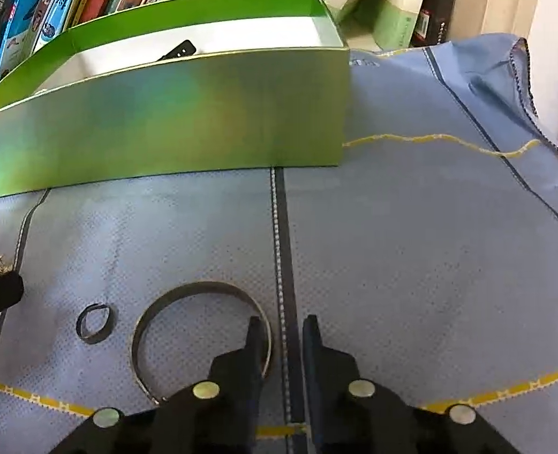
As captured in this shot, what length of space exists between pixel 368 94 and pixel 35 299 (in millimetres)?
275

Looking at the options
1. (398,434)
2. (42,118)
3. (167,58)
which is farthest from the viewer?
(167,58)

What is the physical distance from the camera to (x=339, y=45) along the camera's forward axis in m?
0.146

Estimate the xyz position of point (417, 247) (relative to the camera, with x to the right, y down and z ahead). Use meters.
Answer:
(0.068, 0.010, 0.152)

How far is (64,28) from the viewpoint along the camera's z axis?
27.3cm

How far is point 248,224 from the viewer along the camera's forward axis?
0.169 m

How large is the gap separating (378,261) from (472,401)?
3.05 inches

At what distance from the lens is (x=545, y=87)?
0.977ft

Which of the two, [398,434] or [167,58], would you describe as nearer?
[398,434]

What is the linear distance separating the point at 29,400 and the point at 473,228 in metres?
0.247

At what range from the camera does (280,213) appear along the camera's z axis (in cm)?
17.2

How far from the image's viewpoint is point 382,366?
0.383 ft

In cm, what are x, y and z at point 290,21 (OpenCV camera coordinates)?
(1.1, -21.2, 29.2)

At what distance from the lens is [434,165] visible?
189 mm

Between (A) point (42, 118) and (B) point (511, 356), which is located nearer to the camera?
(B) point (511, 356)

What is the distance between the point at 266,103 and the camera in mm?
157

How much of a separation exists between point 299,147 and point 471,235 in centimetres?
10.6

